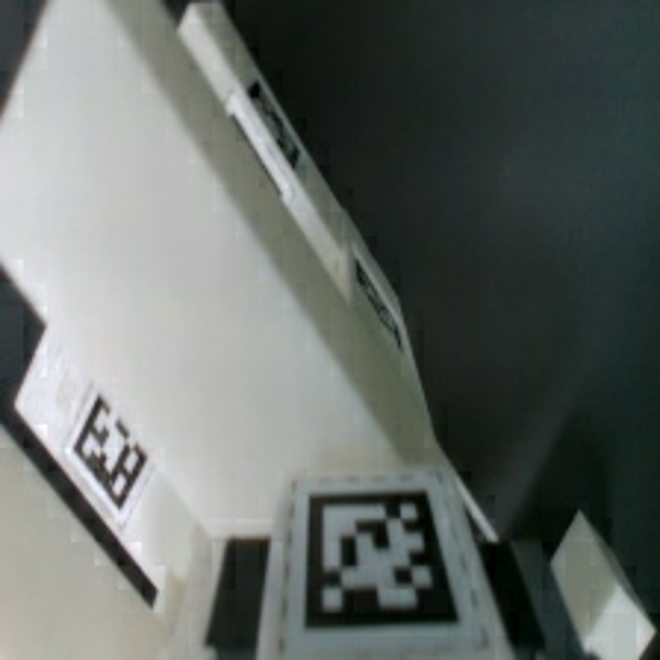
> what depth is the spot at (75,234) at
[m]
That's 0.079 meters.
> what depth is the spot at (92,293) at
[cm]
8.1 centimeters, roughly.
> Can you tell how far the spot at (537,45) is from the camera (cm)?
About 16.8 centimeters from the camera.
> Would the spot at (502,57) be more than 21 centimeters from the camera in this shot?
no
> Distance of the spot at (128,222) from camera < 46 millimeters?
no
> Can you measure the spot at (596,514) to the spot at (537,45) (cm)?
About 11.6 centimeters apart.
